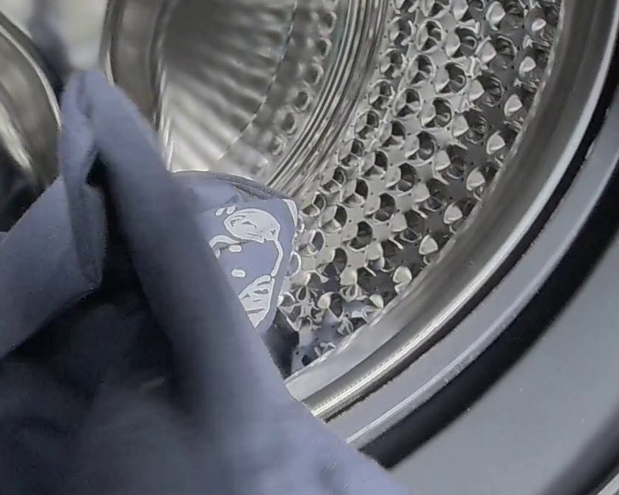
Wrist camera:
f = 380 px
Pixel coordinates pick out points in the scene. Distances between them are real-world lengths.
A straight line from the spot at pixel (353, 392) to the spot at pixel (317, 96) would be 28.1 cm long.
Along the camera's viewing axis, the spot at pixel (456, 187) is 26.1 cm out.
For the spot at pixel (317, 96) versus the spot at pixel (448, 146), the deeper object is the spot at pixel (317, 96).
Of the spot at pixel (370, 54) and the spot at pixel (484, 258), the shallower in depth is the spot at pixel (484, 258).
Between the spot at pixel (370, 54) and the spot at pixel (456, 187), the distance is 14.2 cm.
